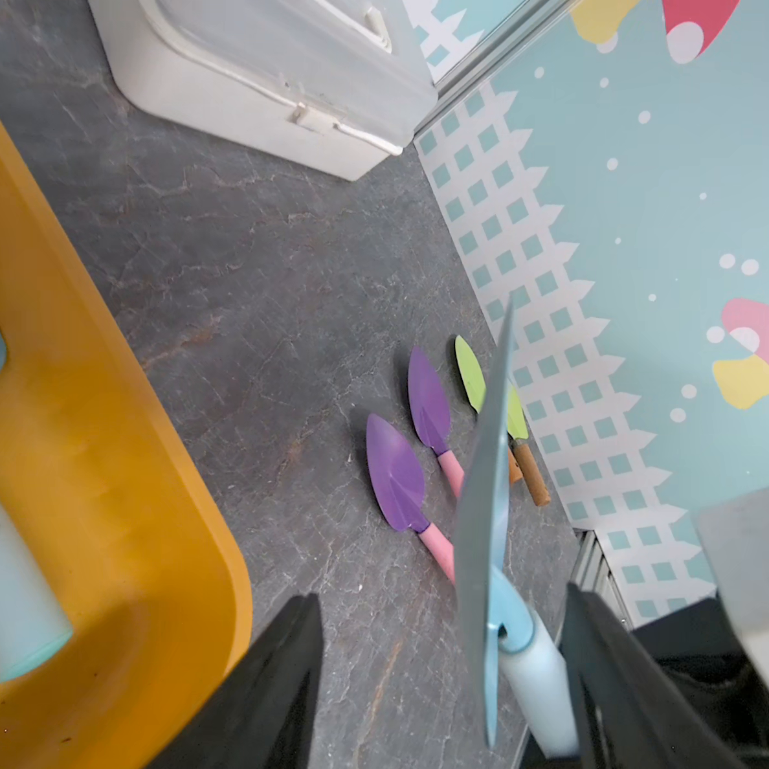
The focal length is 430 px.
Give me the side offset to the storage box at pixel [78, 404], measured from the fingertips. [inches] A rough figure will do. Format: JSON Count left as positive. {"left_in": 7}
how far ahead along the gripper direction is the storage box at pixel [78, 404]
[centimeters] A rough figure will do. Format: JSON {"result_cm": 11}
